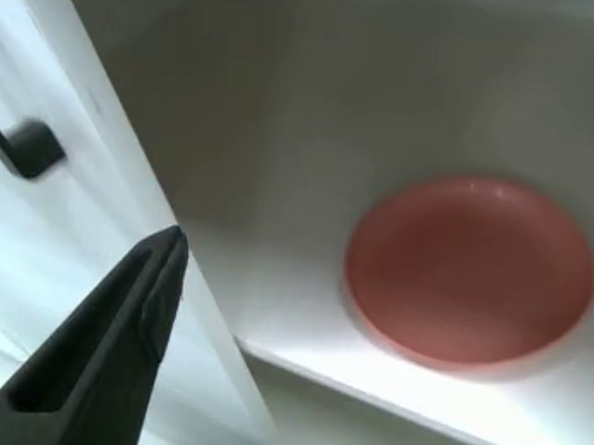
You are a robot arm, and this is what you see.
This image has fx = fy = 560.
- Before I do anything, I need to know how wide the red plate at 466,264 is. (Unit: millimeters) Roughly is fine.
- roughly 156 millimeters
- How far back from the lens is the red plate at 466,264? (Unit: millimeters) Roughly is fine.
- roughly 366 millimeters
